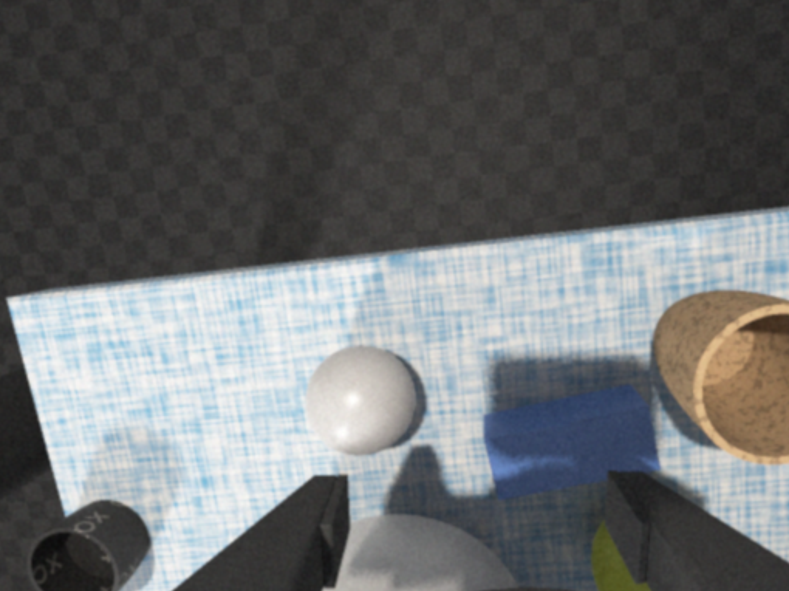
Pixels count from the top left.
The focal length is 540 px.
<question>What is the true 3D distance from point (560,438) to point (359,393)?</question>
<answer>78 mm</answer>
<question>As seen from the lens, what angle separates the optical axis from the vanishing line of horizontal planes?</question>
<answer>77°</answer>
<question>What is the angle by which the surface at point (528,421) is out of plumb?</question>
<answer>0°</answer>
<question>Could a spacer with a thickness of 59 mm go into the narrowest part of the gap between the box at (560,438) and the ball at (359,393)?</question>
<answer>nope</answer>
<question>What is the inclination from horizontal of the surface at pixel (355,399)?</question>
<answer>21°</answer>
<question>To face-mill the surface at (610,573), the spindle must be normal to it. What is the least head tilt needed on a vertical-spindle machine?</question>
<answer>62°</answer>
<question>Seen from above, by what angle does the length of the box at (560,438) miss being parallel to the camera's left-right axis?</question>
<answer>15°</answer>
